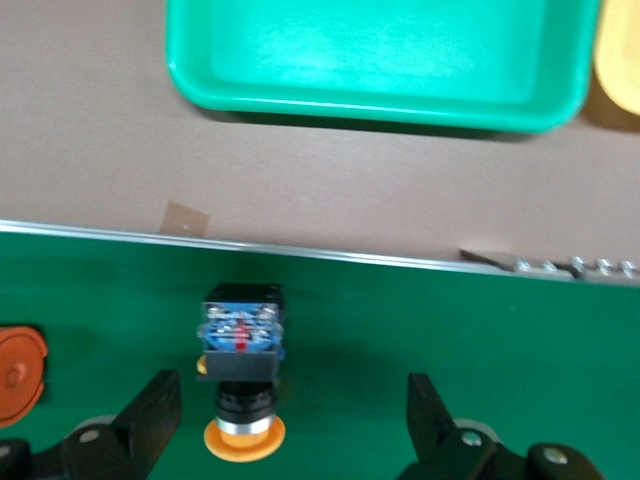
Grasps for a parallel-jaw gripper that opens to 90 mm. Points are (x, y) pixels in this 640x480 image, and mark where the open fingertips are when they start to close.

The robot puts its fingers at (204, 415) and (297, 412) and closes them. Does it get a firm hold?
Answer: Yes

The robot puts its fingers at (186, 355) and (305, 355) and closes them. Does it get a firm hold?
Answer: Yes

